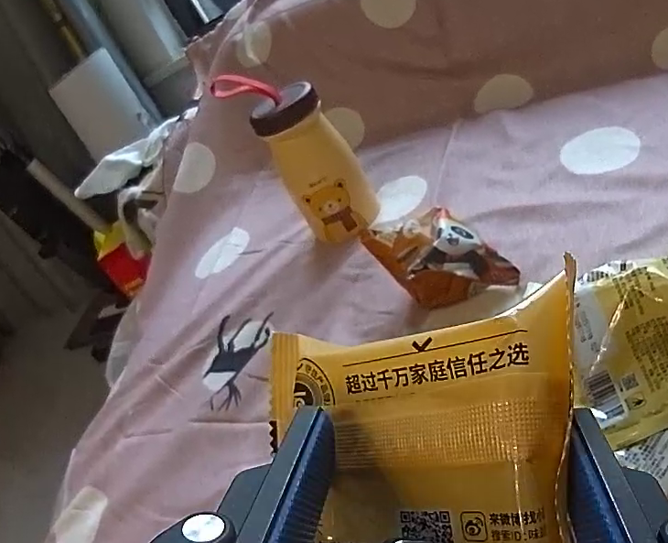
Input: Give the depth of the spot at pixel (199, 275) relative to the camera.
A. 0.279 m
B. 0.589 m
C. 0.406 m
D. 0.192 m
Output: B
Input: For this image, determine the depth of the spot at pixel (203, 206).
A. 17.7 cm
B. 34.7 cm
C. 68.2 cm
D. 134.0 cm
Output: C
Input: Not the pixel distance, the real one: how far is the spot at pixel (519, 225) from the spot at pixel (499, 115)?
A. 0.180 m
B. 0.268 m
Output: A
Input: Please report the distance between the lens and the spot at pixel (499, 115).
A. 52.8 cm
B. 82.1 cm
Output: A
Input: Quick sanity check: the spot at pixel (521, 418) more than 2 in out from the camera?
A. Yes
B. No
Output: A
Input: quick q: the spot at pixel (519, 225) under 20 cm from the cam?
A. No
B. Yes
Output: A
